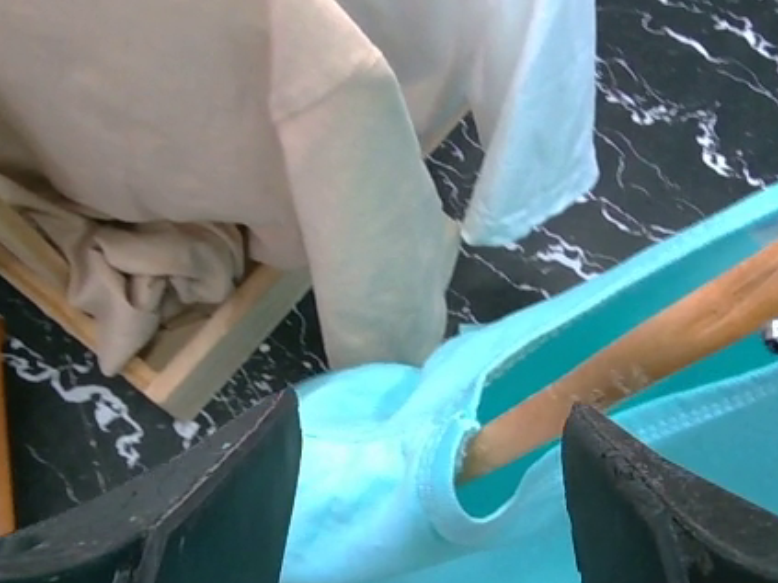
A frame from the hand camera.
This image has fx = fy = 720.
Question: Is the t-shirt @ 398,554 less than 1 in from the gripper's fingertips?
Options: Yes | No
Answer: No

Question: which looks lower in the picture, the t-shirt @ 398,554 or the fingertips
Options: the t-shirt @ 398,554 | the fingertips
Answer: the t-shirt @ 398,554

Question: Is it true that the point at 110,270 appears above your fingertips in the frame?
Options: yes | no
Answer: yes

